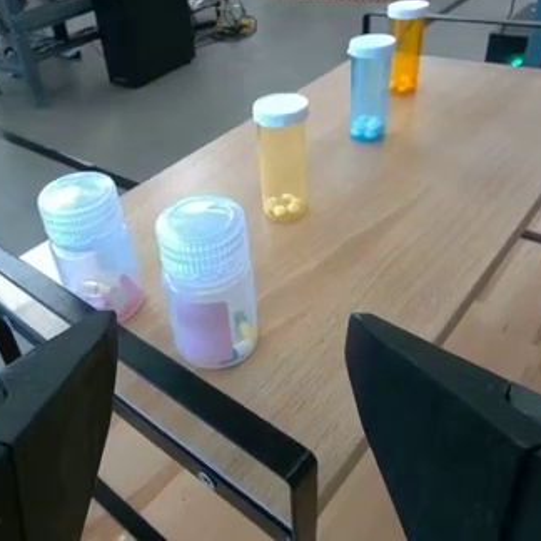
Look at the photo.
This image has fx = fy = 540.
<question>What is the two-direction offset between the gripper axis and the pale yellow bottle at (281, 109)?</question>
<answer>Right by 1.2 inches / up by 1.1 inches</answer>
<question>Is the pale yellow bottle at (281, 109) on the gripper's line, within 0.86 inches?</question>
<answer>No</answer>
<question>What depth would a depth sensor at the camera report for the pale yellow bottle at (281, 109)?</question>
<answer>~10.2 inches</answer>
